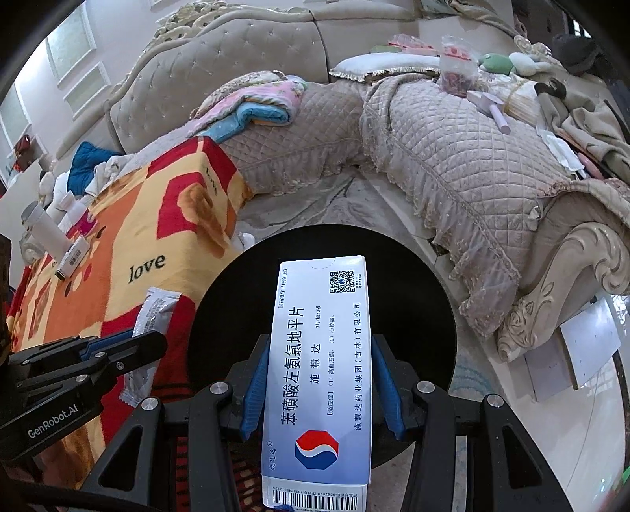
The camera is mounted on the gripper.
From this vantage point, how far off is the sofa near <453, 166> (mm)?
482
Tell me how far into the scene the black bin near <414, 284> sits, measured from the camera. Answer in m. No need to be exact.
0.18
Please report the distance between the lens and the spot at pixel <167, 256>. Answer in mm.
212
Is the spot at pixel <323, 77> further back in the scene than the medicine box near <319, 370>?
yes
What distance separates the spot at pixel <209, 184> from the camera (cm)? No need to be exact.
36
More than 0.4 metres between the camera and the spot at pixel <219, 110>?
yes
